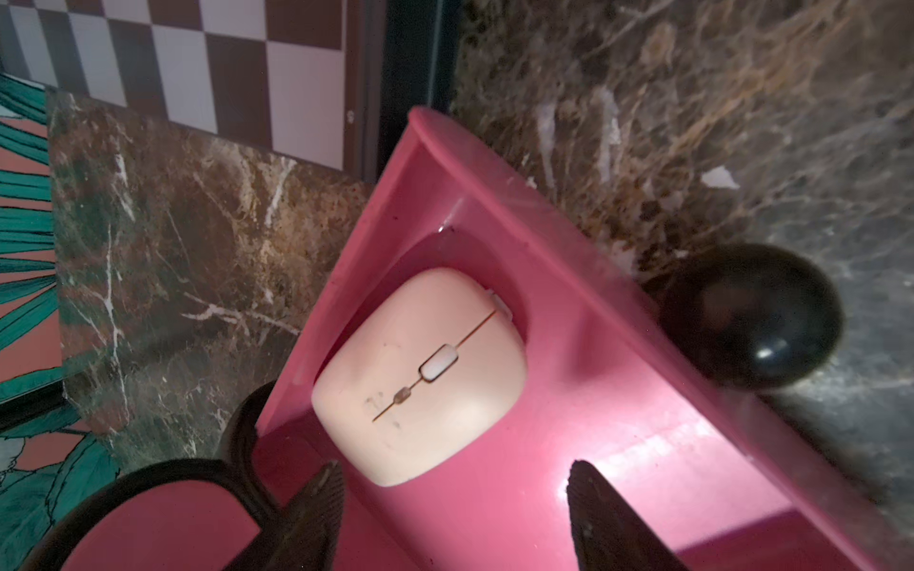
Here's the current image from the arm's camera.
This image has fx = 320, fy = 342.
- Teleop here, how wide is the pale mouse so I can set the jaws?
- 5.5 centimetres.
